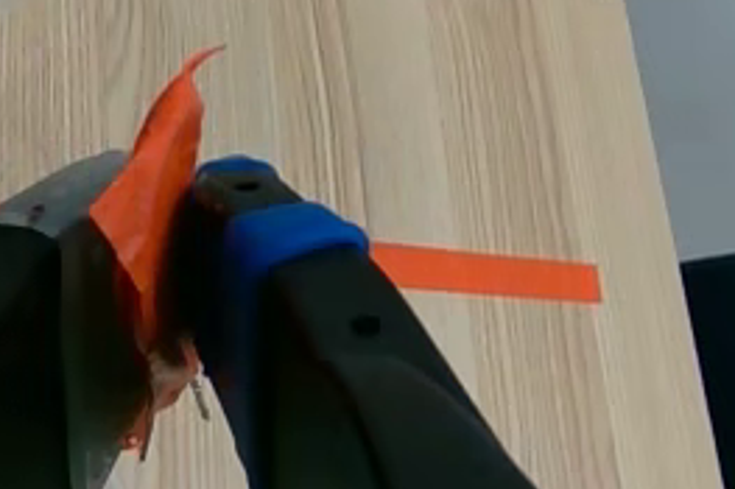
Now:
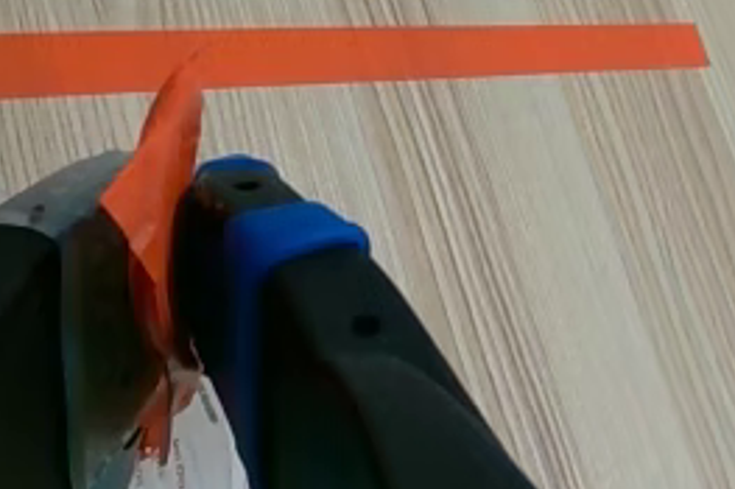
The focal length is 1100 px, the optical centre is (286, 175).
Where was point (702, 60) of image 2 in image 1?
[596, 297]
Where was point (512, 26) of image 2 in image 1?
[437, 249]
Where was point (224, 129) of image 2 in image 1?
hidden
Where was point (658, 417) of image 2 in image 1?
out of view
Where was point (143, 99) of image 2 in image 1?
hidden
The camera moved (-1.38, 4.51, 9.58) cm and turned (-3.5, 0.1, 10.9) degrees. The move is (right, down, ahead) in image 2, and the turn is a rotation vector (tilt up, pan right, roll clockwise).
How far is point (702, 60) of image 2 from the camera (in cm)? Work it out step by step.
Same point in image 1: (596, 297)
Lens distortion: small
Corrected for the turn = (596, 297) rotated by (3.5, -0.1, -10.9) degrees = (604, 169)
Disparity in y = 169 - 60 = 109 px
Pixels from centre = 169 - 175 = -6 px
Depth = (focal length * move down - pixels from centre * move ahead) / disparity = (1100 * 4.51 - (-6) * 9.58) / 109 = (4961 - (-57.48)) / 109 = 5018.48 / 109 = 46.0 cm
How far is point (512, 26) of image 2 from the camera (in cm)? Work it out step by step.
Same point in image 1: (437, 249)
Lens distortion: small
Corrected for the turn = (437, 249) rotated by (3.5, -0.1, -10.9) degrees = (440, 152)
Disparity in y = 152 - 26 = 126 px
Pixels from centre = 152 - 175 = -23 px
Depth = (focal length * move down - pixels from centre * move ahead) / disparity = (1100 * 4.51 - (-23) * 9.58) / 126 = (4961 - (-220.34)) / 126 = 5181.34 / 126 = 41.1 cm
